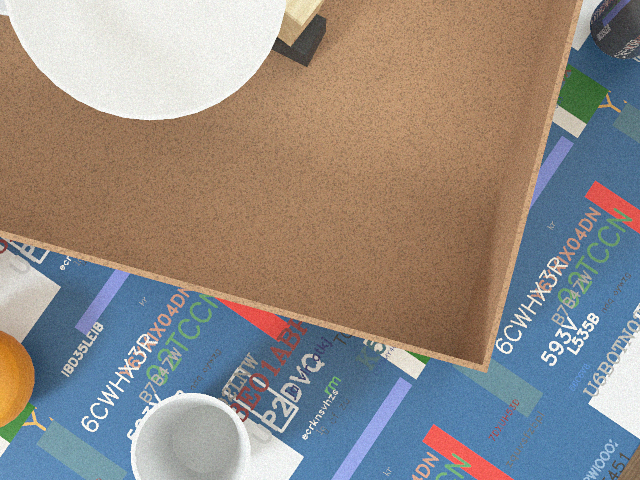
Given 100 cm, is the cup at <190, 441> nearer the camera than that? Yes
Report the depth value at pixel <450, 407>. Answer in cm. 69.9
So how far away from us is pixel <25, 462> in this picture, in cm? 69.4
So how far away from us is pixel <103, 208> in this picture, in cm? 71.0
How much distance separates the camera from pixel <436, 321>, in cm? 70.2
